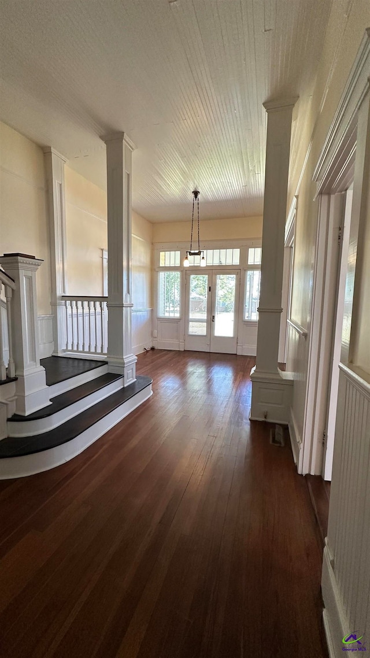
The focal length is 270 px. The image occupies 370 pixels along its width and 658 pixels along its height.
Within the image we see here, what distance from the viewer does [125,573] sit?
1374mm

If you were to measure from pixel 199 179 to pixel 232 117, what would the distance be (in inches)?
63.7

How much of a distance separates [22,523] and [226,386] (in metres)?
3.17

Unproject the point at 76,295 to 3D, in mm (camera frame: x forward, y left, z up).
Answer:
(4500, 1812, 562)

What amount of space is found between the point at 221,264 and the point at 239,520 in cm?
576

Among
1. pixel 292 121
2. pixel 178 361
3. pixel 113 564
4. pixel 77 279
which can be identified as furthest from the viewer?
pixel 178 361

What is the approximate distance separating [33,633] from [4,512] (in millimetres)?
814

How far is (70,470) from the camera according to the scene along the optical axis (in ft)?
7.11

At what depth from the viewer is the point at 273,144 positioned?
2.83 metres

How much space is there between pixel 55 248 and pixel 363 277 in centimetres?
399

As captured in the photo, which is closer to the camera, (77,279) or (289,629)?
(289,629)

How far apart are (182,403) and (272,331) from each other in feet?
4.97

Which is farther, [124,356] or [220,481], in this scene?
[124,356]

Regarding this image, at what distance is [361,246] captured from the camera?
1076 millimetres

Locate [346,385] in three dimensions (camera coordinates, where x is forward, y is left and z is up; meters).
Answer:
(1.17, -0.70, -0.24)

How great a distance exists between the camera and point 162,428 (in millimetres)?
2893

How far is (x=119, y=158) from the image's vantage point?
3367mm

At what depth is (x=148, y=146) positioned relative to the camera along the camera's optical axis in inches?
142

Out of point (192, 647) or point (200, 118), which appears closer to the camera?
point (192, 647)

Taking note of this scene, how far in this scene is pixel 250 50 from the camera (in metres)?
2.21

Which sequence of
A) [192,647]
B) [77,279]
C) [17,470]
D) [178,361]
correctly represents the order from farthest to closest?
[178,361]
[77,279]
[17,470]
[192,647]

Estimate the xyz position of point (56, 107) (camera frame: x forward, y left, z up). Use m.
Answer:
(2.93, 1.39, 2.40)

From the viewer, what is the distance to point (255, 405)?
3115mm
